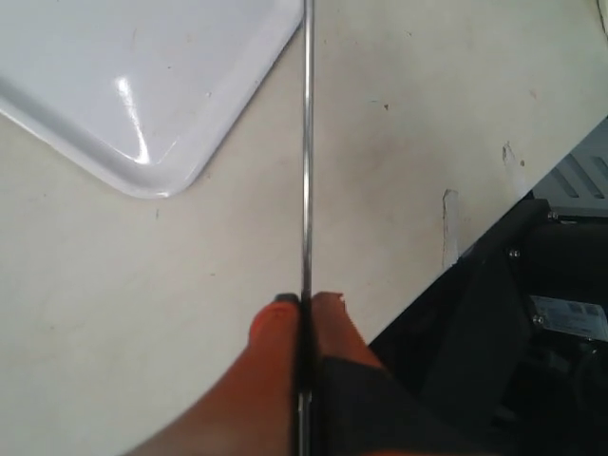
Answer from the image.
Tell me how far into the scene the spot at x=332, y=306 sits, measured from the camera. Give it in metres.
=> 0.109 m.
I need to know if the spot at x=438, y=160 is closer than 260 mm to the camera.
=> No.
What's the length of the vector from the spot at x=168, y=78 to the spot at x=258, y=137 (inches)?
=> 2.6 in.
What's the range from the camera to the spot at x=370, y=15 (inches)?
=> 14.5 in.
